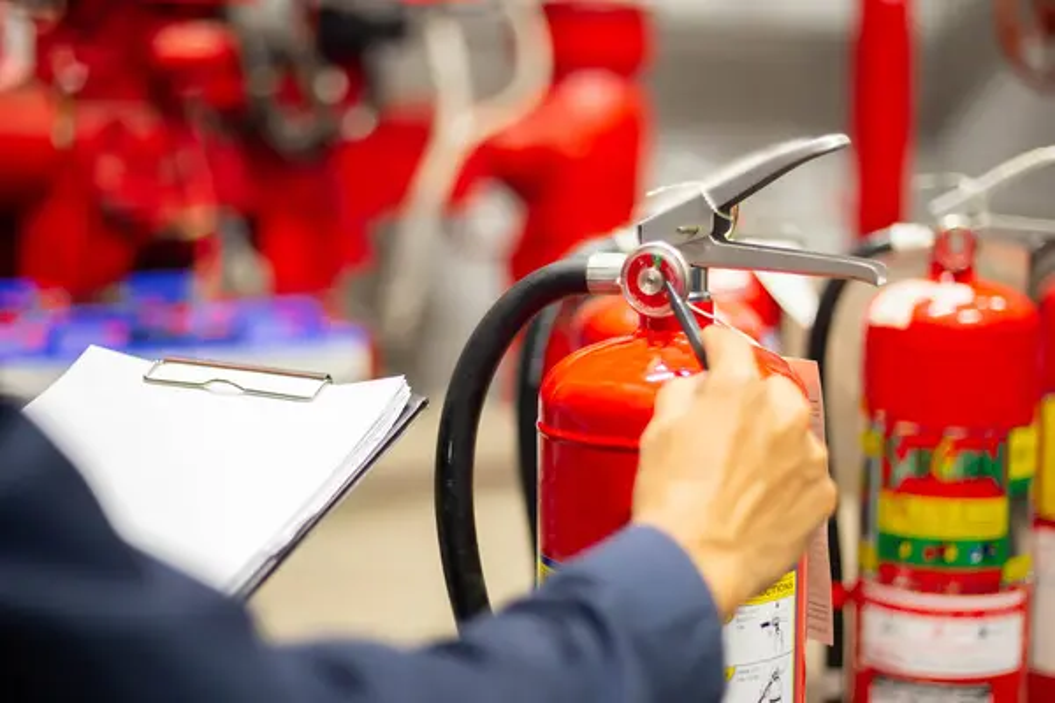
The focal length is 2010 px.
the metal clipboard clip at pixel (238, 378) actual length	0.12 m
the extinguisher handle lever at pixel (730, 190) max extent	0.14 m
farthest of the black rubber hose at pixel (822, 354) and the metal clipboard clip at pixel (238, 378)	The black rubber hose
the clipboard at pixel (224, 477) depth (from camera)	1.19 m
